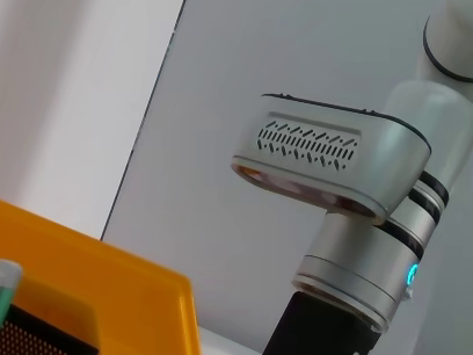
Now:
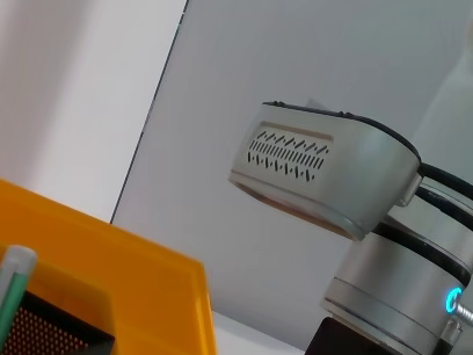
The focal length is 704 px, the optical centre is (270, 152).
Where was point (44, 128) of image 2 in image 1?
[34, 145]
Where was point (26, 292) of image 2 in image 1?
[11, 306]
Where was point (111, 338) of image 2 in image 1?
[95, 350]
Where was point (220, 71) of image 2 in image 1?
[210, 89]
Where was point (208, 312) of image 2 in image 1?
[194, 327]
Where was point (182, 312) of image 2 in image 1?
[168, 327]
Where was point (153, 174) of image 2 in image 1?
[143, 191]
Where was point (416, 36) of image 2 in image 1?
[402, 55]
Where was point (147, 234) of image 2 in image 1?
[137, 251]
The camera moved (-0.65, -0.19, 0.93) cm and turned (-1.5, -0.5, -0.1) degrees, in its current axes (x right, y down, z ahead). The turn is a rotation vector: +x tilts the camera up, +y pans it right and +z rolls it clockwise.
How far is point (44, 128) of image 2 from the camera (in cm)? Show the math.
In image 1: (34, 145)
Lens distortion: small
Corrected for the turn = (34, 145) rotated by (1.5, 0.5, 0.1) degrees = (41, 126)
Shift in x = 41 - 44 = -3 px, too small to triangulate
Estimated depth: about 68.3 cm
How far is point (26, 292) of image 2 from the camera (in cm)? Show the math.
In image 1: (11, 306)
Lens distortion: small
Corrected for the turn = (11, 306) rotated by (1.5, 0.5, 0.1) degrees = (19, 286)
Shift in x = 19 - 26 = -7 px, too small to triangulate
Estimated depth: about 35.7 cm
